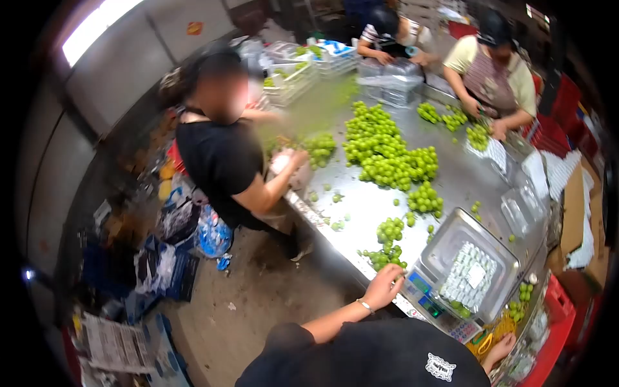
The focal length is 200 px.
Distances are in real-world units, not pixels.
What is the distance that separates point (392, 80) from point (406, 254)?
0.87m

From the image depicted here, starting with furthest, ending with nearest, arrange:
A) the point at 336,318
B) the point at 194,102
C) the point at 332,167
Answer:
1. the point at 332,167
2. the point at 194,102
3. the point at 336,318

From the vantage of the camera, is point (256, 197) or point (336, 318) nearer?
point (336, 318)

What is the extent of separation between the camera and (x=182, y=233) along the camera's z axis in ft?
5.51

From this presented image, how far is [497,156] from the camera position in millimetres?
600

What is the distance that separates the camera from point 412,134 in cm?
111.0

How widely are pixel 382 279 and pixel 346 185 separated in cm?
44.7

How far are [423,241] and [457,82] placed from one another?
0.83m

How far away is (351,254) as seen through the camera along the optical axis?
1.893 ft

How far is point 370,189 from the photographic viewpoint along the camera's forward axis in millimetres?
764

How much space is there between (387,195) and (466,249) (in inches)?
15.39

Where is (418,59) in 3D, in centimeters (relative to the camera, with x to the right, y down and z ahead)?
(55.8, -78.3, 77.3)

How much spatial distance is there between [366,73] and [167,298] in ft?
8.49

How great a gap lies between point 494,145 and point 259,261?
181.5cm

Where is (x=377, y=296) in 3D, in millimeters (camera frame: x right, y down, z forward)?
(138, 216, 401)

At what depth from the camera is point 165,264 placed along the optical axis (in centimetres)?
131.7

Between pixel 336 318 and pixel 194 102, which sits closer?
pixel 336 318

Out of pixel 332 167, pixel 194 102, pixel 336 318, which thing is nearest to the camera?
pixel 336 318

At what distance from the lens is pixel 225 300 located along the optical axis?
54.98 inches

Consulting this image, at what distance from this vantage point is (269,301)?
1.35 m

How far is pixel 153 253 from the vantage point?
5.477 feet

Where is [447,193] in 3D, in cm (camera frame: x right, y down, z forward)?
(52.4, -3.5, 67.5)
